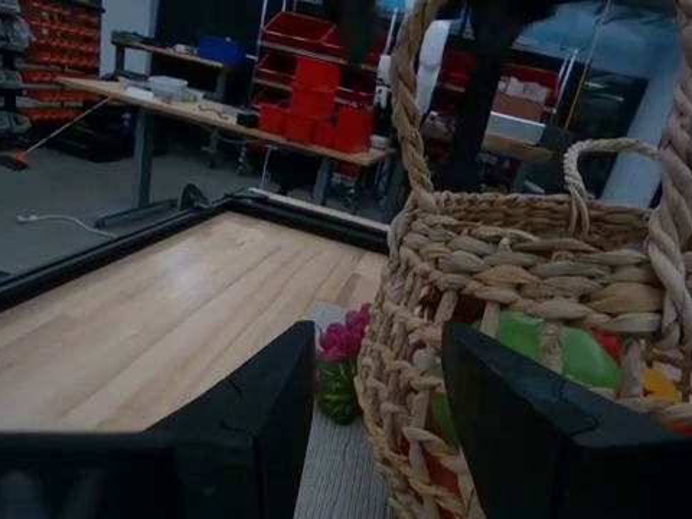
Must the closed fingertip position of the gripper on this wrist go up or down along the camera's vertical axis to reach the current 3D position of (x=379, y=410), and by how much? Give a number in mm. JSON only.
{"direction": "down", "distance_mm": 51}

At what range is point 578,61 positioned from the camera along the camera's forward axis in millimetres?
4194

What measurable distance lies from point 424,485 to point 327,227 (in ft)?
2.065

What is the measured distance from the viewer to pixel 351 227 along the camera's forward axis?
0.828 m

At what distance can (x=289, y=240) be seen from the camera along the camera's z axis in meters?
0.738

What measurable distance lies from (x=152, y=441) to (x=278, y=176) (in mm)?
3125

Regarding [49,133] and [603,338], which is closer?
[603,338]

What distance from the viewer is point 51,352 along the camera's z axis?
0.369 meters

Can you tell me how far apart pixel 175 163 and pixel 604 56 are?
3.984m

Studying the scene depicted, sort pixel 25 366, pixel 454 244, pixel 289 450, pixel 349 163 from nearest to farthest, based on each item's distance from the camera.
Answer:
pixel 289 450 < pixel 454 244 < pixel 25 366 < pixel 349 163

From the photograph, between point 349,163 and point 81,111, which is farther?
point 81,111

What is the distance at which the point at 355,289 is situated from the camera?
614 mm

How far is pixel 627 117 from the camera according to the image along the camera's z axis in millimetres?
4466

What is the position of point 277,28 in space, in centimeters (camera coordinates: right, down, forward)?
(-58.6, -197.8, 398.4)

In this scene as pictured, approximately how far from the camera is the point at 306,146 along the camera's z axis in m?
2.282

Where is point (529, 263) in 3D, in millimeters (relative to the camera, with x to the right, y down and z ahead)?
(71, 1, 180)

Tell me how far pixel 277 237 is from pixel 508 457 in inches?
26.92

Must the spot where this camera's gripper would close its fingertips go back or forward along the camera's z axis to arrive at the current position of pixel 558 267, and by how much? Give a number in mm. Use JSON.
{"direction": "forward", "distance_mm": 64}

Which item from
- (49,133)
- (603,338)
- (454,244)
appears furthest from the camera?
(49,133)

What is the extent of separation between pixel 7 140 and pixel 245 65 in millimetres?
2036

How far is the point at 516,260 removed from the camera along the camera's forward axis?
0.184m

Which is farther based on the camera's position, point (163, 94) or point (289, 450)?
point (163, 94)

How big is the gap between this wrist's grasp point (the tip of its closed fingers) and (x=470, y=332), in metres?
0.021

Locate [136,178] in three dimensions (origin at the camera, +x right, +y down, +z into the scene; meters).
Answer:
(-1.394, -0.541, 3.084)

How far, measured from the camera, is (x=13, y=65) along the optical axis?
3850mm

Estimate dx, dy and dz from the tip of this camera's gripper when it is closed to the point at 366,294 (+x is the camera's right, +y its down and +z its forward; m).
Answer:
(0.017, 0.025, 0.493)

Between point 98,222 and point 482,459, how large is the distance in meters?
3.087
